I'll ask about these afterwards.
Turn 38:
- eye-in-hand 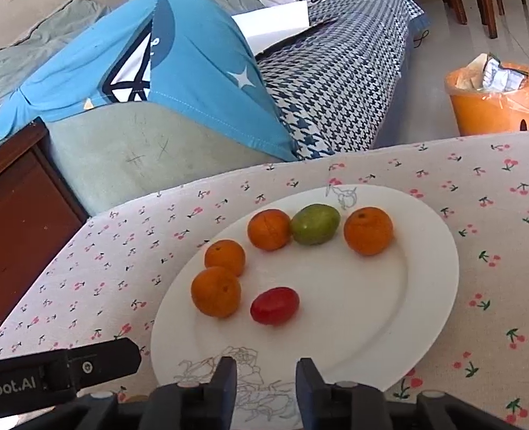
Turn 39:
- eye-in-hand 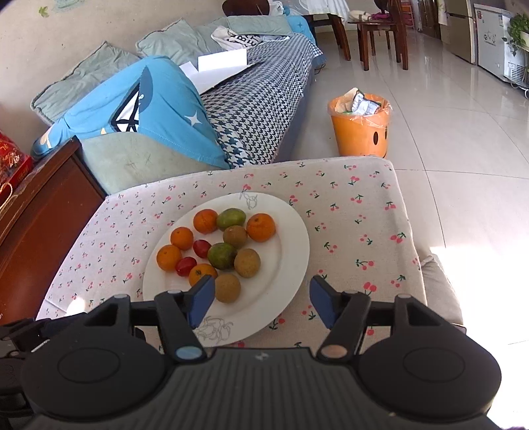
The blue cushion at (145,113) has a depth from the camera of 34 centimeters.
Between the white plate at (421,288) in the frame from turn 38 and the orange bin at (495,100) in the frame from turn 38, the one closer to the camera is the white plate.
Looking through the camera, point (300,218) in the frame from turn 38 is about 28 centimeters away.
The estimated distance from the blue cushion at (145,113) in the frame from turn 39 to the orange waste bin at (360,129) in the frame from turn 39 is 56 centimeters.
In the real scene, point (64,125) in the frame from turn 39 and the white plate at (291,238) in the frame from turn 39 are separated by 54 centimeters, point to point.
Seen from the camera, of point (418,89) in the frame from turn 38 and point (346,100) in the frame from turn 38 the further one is point (418,89) in the frame from turn 38.
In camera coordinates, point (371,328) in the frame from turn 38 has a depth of 20 centimeters.
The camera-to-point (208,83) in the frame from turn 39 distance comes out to 73 centimeters.
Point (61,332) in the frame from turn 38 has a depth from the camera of 33 centimeters.
